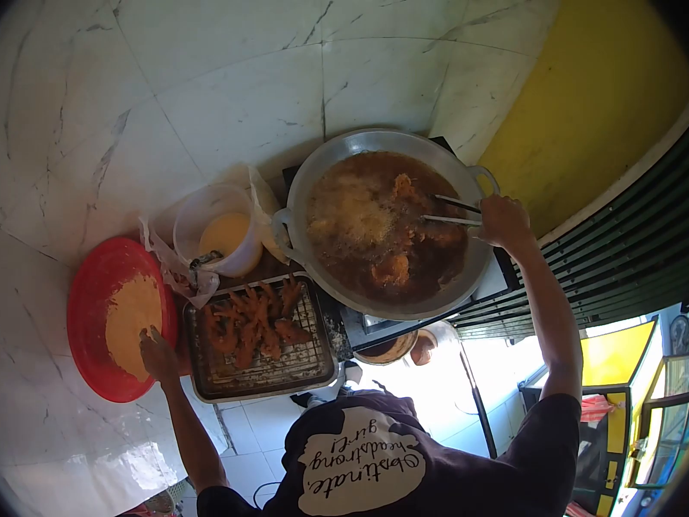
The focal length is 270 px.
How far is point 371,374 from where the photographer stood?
1245mm

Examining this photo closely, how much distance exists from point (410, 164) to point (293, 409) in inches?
47.59

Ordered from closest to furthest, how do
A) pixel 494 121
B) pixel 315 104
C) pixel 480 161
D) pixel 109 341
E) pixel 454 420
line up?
pixel 315 104 < pixel 109 341 < pixel 494 121 < pixel 480 161 < pixel 454 420

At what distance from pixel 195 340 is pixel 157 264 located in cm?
23.6

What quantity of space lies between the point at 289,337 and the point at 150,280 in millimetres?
469

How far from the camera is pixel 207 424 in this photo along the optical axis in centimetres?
96.8

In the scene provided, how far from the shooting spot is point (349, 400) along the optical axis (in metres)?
0.497

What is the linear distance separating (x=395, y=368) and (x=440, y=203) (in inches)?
38.13

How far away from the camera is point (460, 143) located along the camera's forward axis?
0.767 m

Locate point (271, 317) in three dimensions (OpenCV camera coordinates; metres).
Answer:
(-0.175, 0.142, 0.608)

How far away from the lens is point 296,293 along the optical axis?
0.645 metres

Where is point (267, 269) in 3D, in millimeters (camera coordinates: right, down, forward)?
(-205, 31, 691)

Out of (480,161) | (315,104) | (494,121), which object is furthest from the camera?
(480,161)

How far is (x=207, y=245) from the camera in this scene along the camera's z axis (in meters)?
0.652

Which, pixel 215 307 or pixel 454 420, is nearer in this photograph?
pixel 215 307

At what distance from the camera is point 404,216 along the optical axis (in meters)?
0.541

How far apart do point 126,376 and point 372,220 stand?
2.610 feet

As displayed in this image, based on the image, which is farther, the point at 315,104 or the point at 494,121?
the point at 494,121

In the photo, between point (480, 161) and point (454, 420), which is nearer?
point (480, 161)

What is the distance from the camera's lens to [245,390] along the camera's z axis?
0.588m

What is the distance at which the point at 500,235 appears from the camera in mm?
375

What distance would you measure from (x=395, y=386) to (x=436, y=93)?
128.5 cm

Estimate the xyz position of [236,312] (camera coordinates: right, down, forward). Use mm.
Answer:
(-266, 135, 609)
